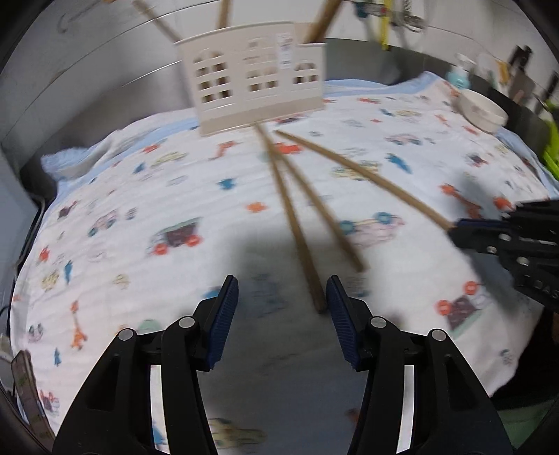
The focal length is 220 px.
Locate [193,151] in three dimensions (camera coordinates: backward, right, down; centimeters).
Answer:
(-24.3, -11.0, -9.4)

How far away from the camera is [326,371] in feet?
0.309

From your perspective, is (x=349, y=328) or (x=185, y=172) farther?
(x=185, y=172)

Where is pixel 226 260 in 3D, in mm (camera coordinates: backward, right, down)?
(-143, -37, 23)

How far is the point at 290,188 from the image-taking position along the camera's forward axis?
0.594 feet

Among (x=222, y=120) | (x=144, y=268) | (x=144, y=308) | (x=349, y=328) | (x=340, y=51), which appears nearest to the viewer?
(x=349, y=328)

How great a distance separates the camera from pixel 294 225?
6.16 inches

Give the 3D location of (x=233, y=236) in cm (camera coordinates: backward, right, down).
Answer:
(-15.6, -3.5, 0.7)

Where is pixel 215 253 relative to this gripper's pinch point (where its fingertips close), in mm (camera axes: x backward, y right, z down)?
(-17, -46, -16)

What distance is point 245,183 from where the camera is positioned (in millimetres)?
192

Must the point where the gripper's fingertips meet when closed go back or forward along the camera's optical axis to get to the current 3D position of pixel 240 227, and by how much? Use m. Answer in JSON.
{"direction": "forward", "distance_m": 0.030}

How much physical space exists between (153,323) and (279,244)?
0.341ft

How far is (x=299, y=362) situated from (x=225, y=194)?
14.4 cm

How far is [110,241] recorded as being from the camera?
16.3cm

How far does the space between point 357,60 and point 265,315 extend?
0.523 m

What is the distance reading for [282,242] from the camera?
0.488 ft

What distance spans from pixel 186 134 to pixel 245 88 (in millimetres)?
113

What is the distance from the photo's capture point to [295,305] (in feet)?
0.394

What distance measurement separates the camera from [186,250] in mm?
151

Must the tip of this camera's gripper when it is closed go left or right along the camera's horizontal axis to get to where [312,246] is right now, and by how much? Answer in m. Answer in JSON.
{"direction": "right", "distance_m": 0.021}

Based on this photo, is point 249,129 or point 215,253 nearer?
point 215,253

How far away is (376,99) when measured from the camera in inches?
12.88

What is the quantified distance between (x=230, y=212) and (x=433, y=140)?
281 millimetres

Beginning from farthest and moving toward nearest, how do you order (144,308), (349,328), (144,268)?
1. (144,268)
2. (144,308)
3. (349,328)

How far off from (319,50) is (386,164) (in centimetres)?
18.7

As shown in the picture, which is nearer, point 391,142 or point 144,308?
point 144,308

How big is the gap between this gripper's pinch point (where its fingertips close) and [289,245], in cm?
2.8
